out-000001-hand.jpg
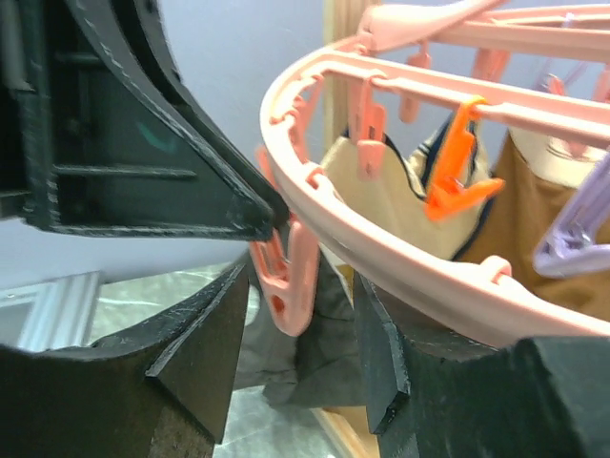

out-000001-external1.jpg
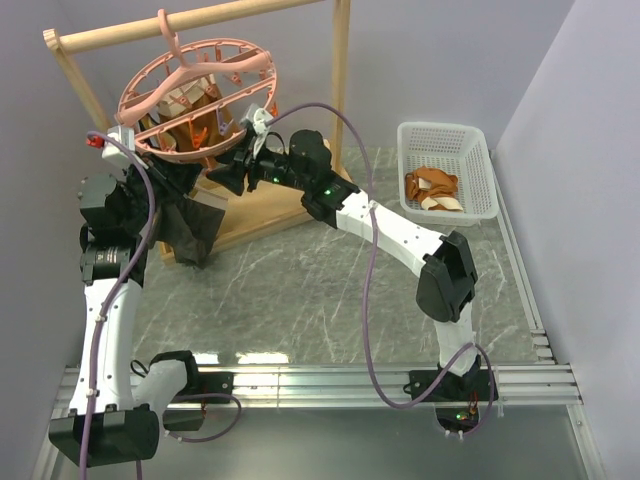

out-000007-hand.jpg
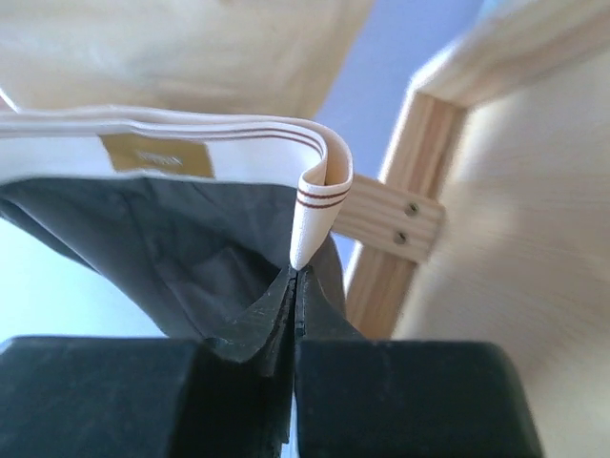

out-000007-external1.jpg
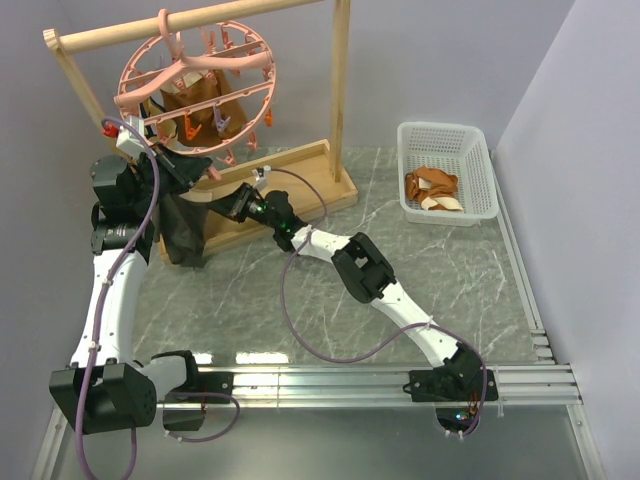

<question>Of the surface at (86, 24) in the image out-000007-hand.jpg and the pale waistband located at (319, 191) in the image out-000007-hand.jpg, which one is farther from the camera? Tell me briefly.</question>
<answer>Looks like the surface at (86, 24) in the image out-000007-hand.jpg.</answer>
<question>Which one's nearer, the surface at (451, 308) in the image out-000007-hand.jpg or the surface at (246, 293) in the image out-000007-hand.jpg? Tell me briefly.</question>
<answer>It's the surface at (246, 293) in the image out-000007-hand.jpg.</answer>
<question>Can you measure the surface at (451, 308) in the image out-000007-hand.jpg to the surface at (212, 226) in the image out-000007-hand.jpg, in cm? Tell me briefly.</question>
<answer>Around 15.0 centimetres, point to point.</answer>
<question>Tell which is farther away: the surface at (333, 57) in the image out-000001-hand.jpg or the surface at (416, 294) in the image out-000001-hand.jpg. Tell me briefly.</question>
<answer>Farther: the surface at (333, 57) in the image out-000001-hand.jpg</answer>
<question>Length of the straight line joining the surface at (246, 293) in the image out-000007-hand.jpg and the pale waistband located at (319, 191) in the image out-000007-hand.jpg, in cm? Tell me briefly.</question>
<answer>About 9.1 centimetres apart.</answer>
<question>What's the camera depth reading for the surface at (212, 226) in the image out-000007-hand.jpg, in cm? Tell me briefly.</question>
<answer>20.1 centimetres, roughly.</answer>
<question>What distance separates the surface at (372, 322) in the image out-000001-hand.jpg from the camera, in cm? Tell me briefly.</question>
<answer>I'd say 10.0 centimetres.</answer>
